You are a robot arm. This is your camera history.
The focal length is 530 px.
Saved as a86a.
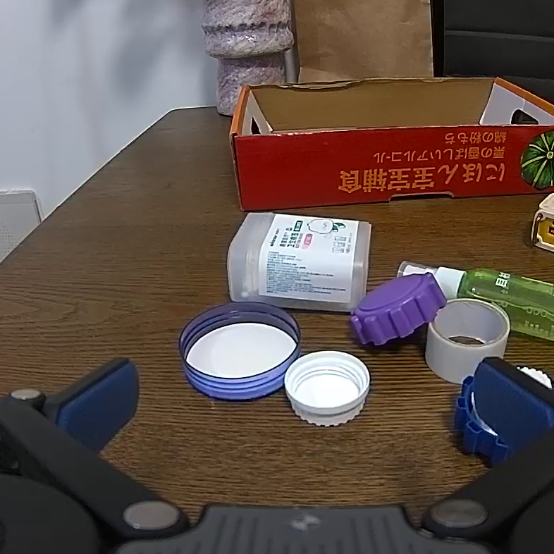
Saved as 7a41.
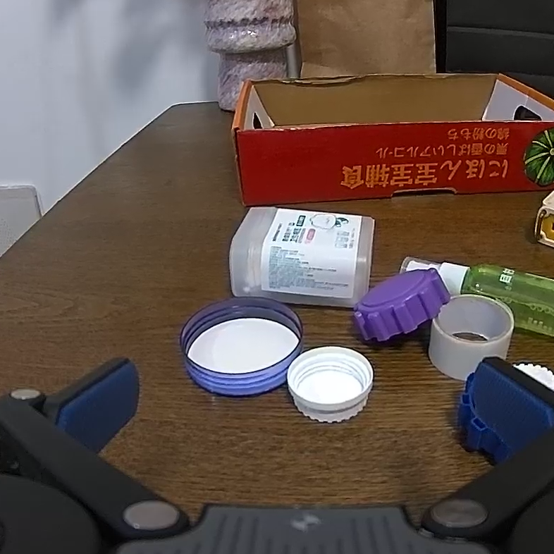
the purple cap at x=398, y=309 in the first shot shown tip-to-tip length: 5.4 centimeters
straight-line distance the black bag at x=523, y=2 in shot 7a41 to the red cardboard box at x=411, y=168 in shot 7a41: 39.7 centimeters
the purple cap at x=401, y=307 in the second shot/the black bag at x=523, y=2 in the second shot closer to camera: the purple cap
